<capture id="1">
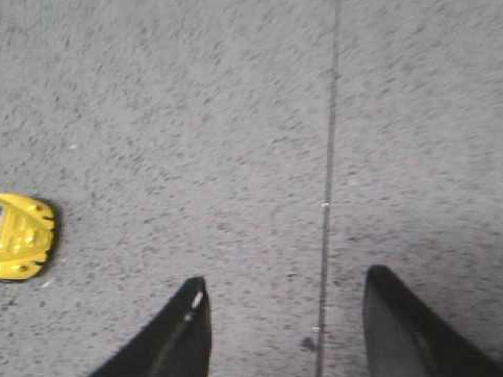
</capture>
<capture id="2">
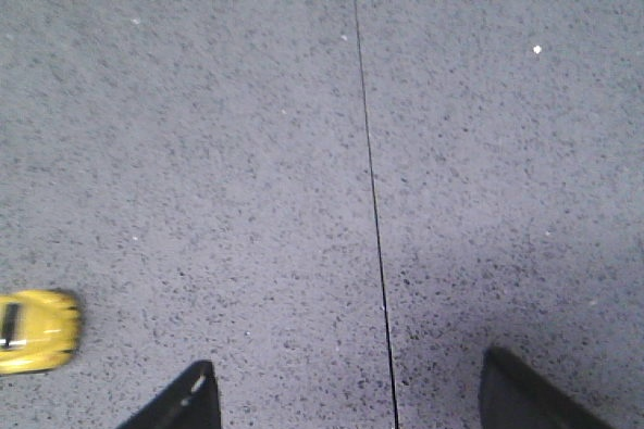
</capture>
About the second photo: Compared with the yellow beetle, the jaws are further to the right in the image.
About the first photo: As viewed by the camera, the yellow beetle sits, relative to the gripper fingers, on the left.
